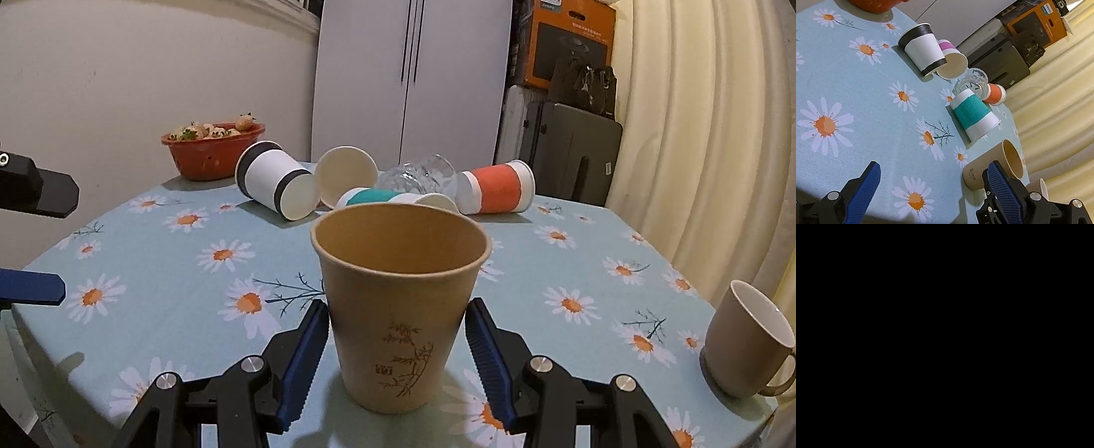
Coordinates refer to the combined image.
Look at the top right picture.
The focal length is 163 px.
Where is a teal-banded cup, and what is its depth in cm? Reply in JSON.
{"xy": [974, 116], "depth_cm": 29.6}
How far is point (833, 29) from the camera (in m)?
0.198
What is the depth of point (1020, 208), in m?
0.071
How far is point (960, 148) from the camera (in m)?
0.295
